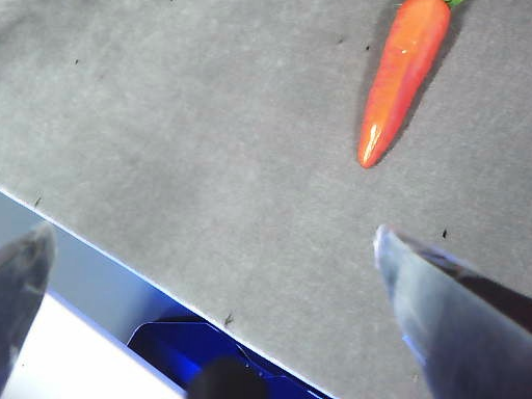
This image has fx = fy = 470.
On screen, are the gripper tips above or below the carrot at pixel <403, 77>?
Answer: below
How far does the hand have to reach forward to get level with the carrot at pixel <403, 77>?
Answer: 8.9 in
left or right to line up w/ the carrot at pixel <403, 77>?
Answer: right
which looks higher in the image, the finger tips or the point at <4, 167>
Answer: the point at <4, 167>
